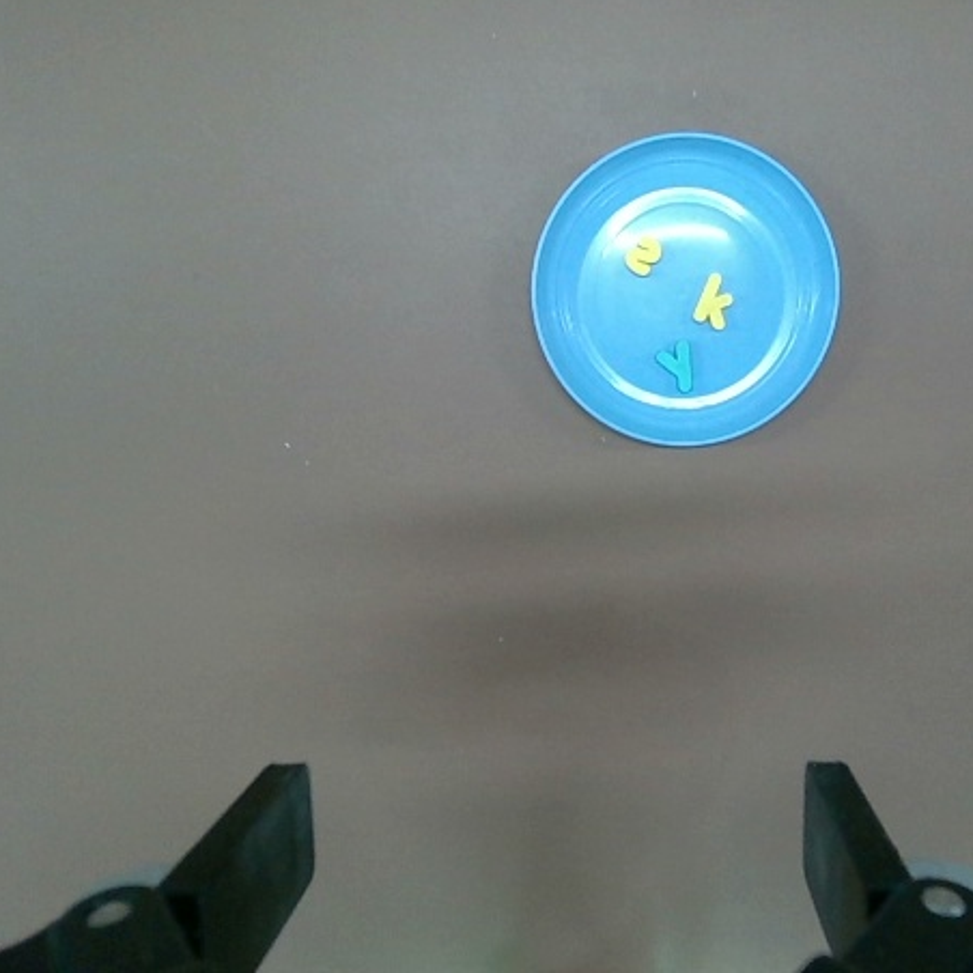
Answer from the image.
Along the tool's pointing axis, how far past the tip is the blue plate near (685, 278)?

Something like 0.401 metres.

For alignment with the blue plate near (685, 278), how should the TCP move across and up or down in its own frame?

0.057 metres to the right and 0.151 metres up in the gripper's frame.

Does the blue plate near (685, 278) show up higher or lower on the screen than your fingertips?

In the camera image, the blue plate near (685, 278) appears higher than the fingertips.

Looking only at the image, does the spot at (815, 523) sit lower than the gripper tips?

No.

